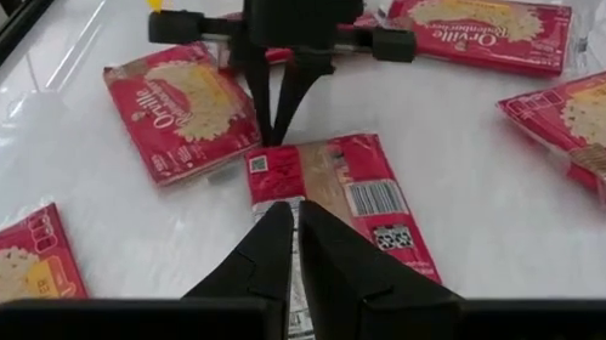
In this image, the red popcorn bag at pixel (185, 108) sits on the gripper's left.
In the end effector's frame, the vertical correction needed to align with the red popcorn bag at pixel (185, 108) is 2.1 cm down.
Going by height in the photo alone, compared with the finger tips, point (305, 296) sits lower.
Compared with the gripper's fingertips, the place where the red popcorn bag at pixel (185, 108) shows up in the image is higher.
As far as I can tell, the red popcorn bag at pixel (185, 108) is 34.0 cm from the camera.
